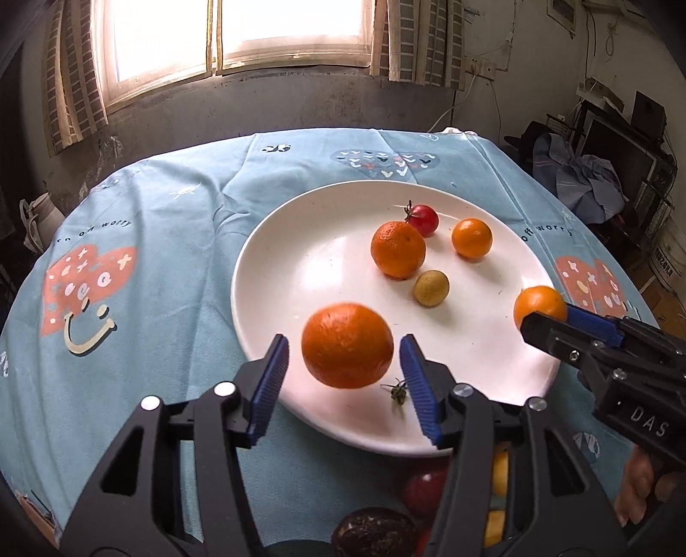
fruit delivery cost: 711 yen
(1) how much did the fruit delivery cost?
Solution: the fruit delivery cost 711 yen.
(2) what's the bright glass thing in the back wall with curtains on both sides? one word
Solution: window
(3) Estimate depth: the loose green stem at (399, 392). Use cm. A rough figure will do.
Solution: about 14 cm
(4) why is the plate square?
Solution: it isn't, the plate is round
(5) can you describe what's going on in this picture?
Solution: a black gripper with blue pads is reaching over a round white plate with several small fruits on it. the plate sits on a light blue cloth with printed designs, and another gripper comes in from the right near an orange fruit. behind the table there's a bright window with patterned curtains and some clutter off to the side.
